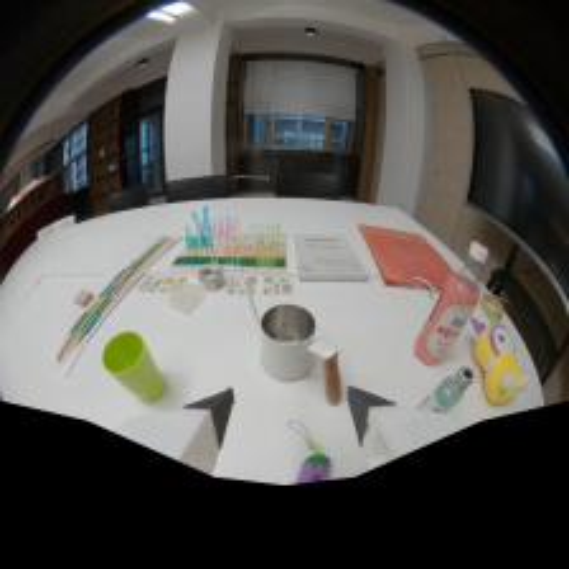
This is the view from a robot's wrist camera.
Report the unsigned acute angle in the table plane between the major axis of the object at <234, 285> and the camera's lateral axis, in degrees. 3
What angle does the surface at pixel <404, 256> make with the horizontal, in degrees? 1
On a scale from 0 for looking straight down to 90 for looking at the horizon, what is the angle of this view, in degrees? 54
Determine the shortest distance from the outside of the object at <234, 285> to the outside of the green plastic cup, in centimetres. 22.6
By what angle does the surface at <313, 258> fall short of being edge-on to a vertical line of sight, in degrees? 89
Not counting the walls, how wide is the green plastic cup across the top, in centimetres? 6.9
